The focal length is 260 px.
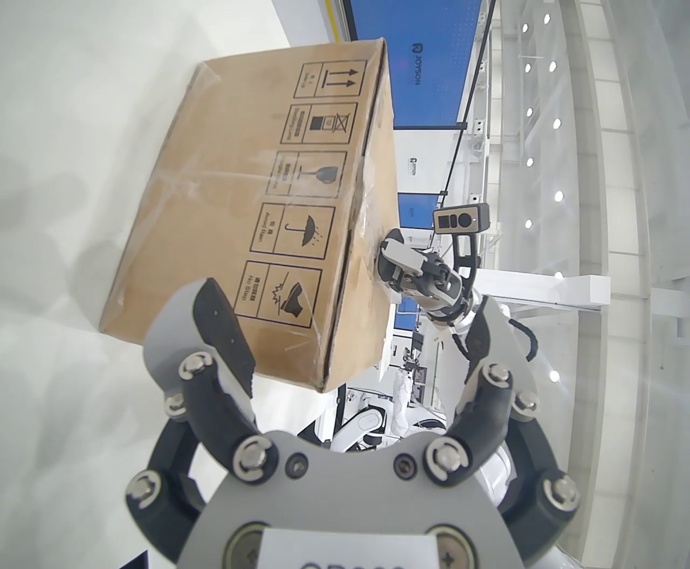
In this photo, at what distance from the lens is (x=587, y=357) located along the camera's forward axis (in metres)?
4.607

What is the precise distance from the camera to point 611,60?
165.34 inches

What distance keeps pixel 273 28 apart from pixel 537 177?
727.4cm

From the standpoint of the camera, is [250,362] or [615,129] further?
[615,129]

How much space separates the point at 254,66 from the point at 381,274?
202mm

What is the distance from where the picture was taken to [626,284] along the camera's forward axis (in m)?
4.110

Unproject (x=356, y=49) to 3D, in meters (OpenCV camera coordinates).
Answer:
(0.002, -0.152, 0.159)

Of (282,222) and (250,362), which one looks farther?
(282,222)

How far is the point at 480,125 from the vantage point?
19.237ft

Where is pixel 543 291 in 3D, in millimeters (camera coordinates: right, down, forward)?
(3846, 148, 5085)

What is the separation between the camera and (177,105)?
197 millimetres

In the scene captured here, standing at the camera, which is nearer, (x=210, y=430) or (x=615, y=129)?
(x=210, y=430)

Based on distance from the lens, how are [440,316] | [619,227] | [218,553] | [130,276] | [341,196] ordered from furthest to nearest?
1. [619,227]
2. [440,316]
3. [130,276]
4. [341,196]
5. [218,553]

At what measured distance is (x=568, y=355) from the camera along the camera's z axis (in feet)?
16.105

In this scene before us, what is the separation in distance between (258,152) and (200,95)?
90 mm

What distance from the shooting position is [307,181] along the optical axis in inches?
5.81

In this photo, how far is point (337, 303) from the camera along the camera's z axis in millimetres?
146

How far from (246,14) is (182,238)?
270 mm

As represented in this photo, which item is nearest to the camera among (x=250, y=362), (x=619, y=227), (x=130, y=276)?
(x=250, y=362)

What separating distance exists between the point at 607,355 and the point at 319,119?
6.061 metres

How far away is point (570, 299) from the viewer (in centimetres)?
470.8

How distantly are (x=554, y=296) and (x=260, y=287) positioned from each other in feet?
20.748

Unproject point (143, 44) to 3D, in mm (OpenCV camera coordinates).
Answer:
(-147, -169, 164)
